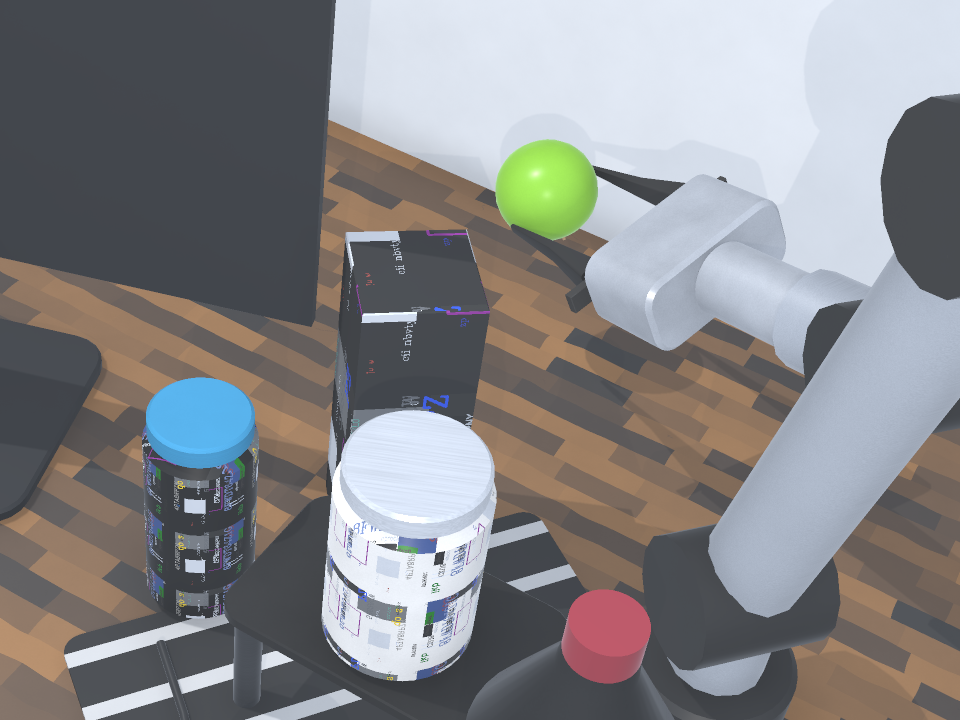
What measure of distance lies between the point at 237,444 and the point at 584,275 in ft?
0.786

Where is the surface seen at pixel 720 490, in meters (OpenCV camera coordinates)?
(0.160, 0.087, 1.061)

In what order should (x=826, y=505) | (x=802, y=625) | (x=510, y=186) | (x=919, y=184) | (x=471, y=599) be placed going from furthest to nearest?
(x=510, y=186)
(x=802, y=625)
(x=471, y=599)
(x=826, y=505)
(x=919, y=184)

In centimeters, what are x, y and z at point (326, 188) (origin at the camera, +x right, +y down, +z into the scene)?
(-12.1, -13.5, 125.2)

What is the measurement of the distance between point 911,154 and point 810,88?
19.75 inches

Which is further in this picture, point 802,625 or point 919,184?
point 802,625

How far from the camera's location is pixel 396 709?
0.806m

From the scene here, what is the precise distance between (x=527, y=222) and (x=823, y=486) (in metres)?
0.347

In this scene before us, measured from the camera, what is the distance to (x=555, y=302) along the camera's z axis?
46.60 inches

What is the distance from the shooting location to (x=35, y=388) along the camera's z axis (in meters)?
1.041

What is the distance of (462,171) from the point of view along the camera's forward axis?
1.280 meters

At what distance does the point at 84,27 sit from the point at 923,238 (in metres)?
0.443

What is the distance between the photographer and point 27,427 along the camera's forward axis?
3.331ft

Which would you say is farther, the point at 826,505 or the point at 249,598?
the point at 249,598

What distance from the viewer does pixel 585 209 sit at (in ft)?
3.355

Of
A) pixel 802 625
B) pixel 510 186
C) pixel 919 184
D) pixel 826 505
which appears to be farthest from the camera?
pixel 510 186

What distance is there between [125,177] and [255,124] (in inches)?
3.53

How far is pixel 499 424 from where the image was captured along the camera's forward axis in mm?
1082

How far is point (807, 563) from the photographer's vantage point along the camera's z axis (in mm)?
787

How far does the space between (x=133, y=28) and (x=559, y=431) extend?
421 millimetres

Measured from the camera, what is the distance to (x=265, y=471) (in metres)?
1.026

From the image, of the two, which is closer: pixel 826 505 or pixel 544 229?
pixel 826 505

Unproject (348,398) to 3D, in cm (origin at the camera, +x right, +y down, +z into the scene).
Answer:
(-7.4, 2.2, 89.6)
